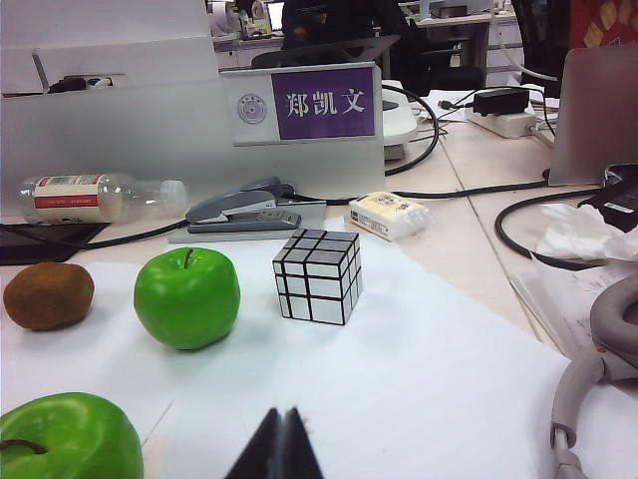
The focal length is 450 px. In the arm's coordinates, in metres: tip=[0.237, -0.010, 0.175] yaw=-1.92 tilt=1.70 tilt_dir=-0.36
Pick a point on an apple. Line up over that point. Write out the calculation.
Apple: pixel (186, 288)
Spot straight below the gripper: below the picture
Error right in the picture ≈ -0.108 m
Error up in the picture ≈ 0.218 m
Picture right, in the arm's axes = (cos(yaw), sin(yaw)) = (cos(-1.92), sin(-1.92)) = (-0.342, -0.940)
Picture up, in the arm's axes = (-sin(yaw), cos(yaw)) = (0.940, -0.342)
Move = error right · picture right + error up · picture up = -0.108 · (-0.342, -0.940) + 0.218 · (0.940, -0.342) = (0.242, 0.027) m
Goal = tip + move = (0.237, -0.010) + (0.242, 0.027) = (0.479, 0.017) m
Distance to move = √(0.242² + 0.027²) = 0.244 m
Already lined up (within 0.02 m)? 0.244 ≥ 0.02, so no
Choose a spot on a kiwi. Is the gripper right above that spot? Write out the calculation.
Kiwi: pixel (50, 294)
Spot straight below the gripper: below the picture
Error right in the picture ≈ -0.240 m
Error up in the picture ≈ 0.253 m
Picture right, in the arm's axes = (cos(yaw), sin(yaw)) = (cos(-1.92), sin(-1.92)) = (-0.342, -0.940)
Picture up, in the arm's axes = (-sin(yaw), cos(yaw)) = (0.940, -0.342)
Move = error right · picture right + error up · picture up = -0.240 · (-0.342, -0.940) + 0.253 · (0.940, -0.342) = (0.320, 0.139) m
Goal = tip + move = (0.237, -0.010) + (0.320, 0.139) = (0.557, 0.129) m
Distance to move = √(0.320² + 0.139²) = 0.349 m
Lined up (within 0.02 m)? 0.349 ≥ 0.02, so no
